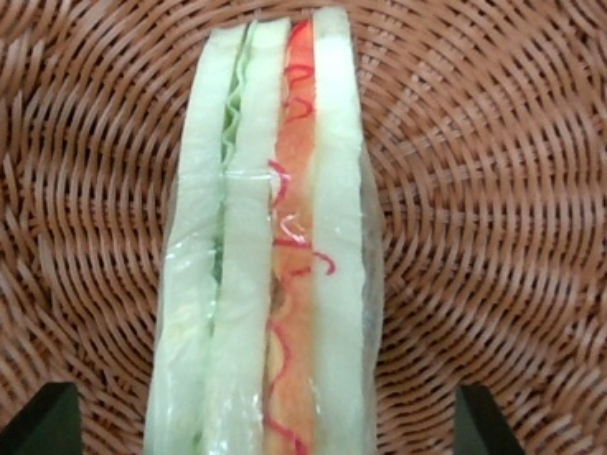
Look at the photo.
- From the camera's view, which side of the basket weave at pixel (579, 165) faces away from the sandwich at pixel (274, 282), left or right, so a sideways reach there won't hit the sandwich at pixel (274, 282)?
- right
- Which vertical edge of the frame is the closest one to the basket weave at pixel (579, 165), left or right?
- right
